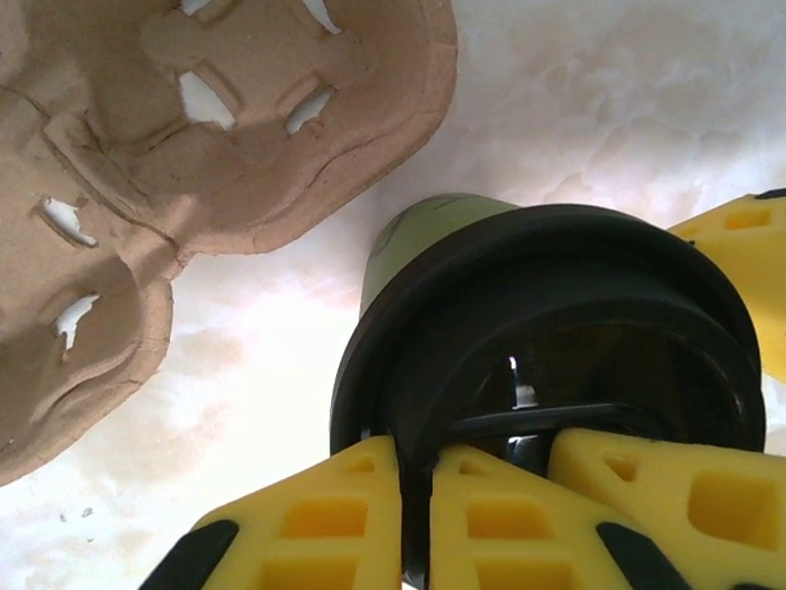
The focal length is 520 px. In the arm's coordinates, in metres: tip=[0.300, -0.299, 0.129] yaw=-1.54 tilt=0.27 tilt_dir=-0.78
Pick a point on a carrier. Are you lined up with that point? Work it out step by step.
Carrier: pixel (198, 115)
Going straight down, the gripper lands at: (359, 287)
Gap right in the picture: about -0.053 m
Gap up in the picture: about 0.064 m
Picture right, in the arm's axes = (cos(yaw), sin(yaw)) = (cos(-1.54), sin(-1.54)) = (0.031, -1.000)
Picture up, in the arm's axes = (-sin(yaw), cos(yaw)) = (1.000, 0.031)
Move = gap right * picture right + gap up * picture up = -0.053 * (0.031, -1.000) + 0.064 * (1.000, 0.031) = (0.062, 0.055) m
New position = tip + move = (0.300, -0.299) + (0.062, 0.055) = (0.362, -0.244) m
Length of the move = sqrt(0.062^2 + 0.055^2) = 0.083 m
Lined up (within 0.02 m)? 0.083 >= 0.02, so no
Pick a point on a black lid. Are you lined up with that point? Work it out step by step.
Black lid: pixel (553, 300)
Going straight down, the gripper lands at: (359, 287)
Gap right in the picture: about 0.020 m
Gap up in the picture: about 0.033 m (measured parallel to the ground, though from here the point appears below the landing spot)
Picture right, in the arm's axes = (cos(yaw), sin(yaw)) = (cos(-1.54), sin(-1.54)) = (0.031, -1.000)
Picture up, in the arm's axes = (-sin(yaw), cos(yaw)) = (1.000, 0.031)
Move = gap right * picture right + gap up * picture up = 0.020 * (0.031, -1.000) + 0.033 * (1.000, 0.031) = (0.034, -0.019) m
New position = tip + move = (0.300, -0.299) + (0.034, -0.019) = (0.334, -0.318) m
Length of the move = sqrt(0.034^2 + (-0.019)^2) = 0.039 m
Lined up (within 0.02 m)? 0.039 >= 0.02, so no
